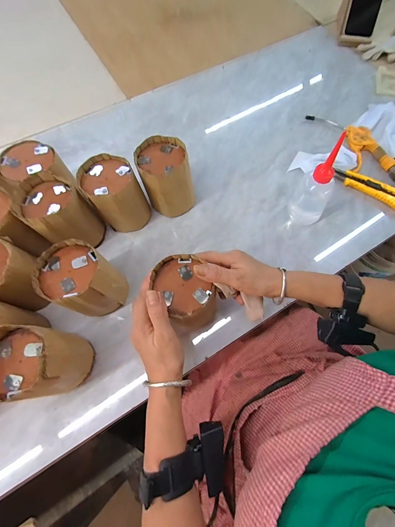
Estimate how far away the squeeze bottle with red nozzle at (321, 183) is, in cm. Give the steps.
Edges: (344, 131), (297, 224)
Physical size ~ 17.1 cm
Size in the image = sqrt((344 - 297)**2 + (224 - 131)**2) = 104 px
Focal length ~ 250 px
Depth = focal length * physical size / size in the image = 250 * 17.1 / 104 = 41.1 cm
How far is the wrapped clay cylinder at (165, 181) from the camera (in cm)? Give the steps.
Edges: (155, 135), (175, 217)
Physical size ~ 15.1 cm
Size in the image = sqrt((175 - 155)**2 + (217 - 135)**2) = 84 px
Depth = focal length * physical size / size in the image = 250 * 15.1 / 84 = 44.9 cm
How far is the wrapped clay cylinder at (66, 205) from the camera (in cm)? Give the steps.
Edges: (21, 182), (101, 243)
Physical size ~ 16.5 cm
Size in the image = sqrt((101 - 21)**2 + (243 - 182)**2) = 101 px
Depth = focal length * physical size / size in the image = 250 * 16.5 / 101 = 40.8 cm
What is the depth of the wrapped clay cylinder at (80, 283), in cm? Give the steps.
Edges: (38, 261), (128, 295)
Physical size ~ 14.4 cm
Size in the image = sqrt((128 - 38)**2 + (295 - 261)**2) = 96 px
Depth = focal length * physical size / size in the image = 250 * 14.4 / 96 = 37.5 cm
